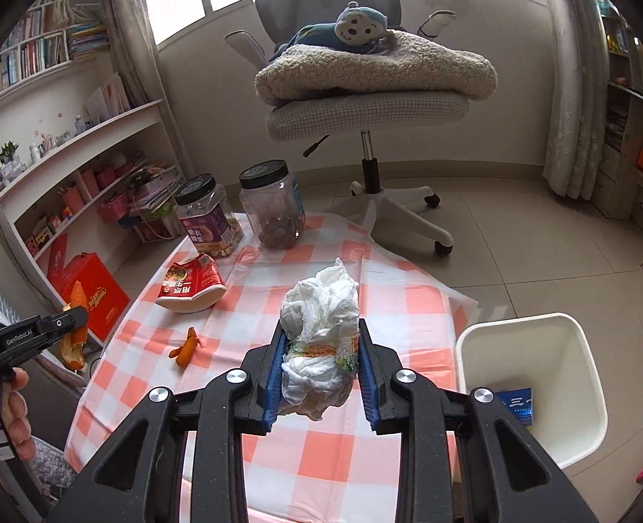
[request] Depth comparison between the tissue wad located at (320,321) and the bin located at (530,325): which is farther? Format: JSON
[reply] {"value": "bin"}
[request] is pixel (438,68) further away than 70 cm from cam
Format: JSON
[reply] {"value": false}
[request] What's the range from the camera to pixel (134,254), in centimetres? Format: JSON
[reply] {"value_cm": 129.5}
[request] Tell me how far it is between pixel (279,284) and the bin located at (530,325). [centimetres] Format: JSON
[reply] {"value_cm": 41.3}
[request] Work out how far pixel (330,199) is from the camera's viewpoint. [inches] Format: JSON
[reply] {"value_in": 47.8}
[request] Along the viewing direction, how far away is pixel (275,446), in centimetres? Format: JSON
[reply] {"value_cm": 23.9}
